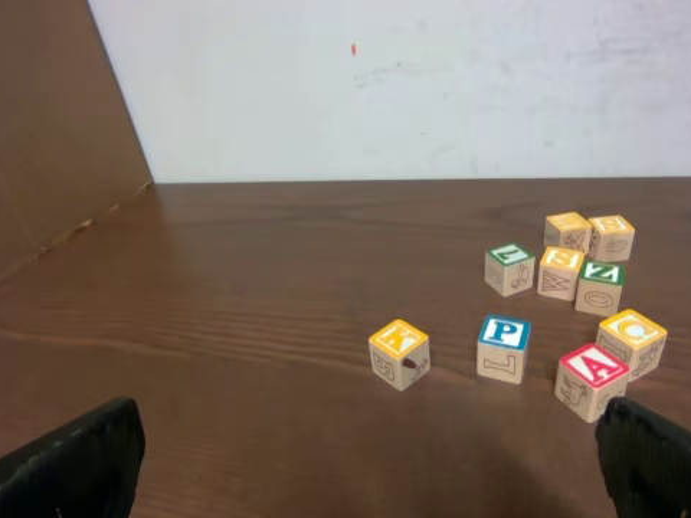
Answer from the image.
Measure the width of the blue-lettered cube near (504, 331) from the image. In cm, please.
2.9 centimetres, roughly.
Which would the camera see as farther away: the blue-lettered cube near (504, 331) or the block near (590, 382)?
The blue-lettered cube is further.
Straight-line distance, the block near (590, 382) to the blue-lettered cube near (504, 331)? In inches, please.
Somewhere around 2.4 inches.
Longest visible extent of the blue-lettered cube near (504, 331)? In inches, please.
Around 1.6 inches long.
